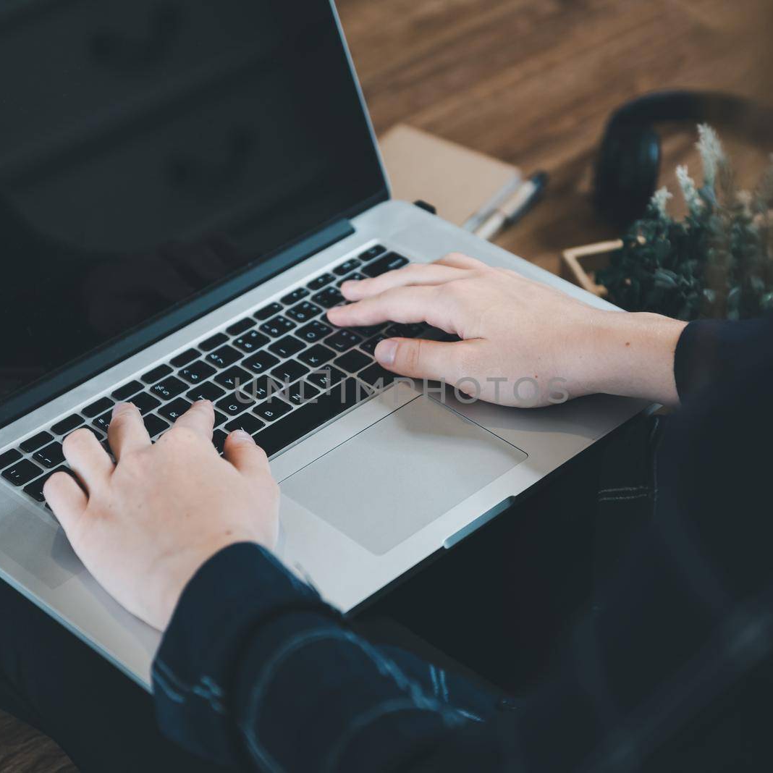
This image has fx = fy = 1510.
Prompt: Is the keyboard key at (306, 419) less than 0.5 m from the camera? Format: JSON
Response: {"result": false}

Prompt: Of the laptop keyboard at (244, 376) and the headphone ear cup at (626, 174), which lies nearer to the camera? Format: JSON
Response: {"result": "laptop keyboard"}

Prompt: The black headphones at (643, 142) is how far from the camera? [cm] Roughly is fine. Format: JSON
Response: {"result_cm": 105}

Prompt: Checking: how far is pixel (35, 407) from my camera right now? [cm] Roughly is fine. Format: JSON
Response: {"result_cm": 85}

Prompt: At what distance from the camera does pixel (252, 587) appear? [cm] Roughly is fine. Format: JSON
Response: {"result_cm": 69}

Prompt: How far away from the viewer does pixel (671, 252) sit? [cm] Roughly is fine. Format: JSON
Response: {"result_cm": 92}

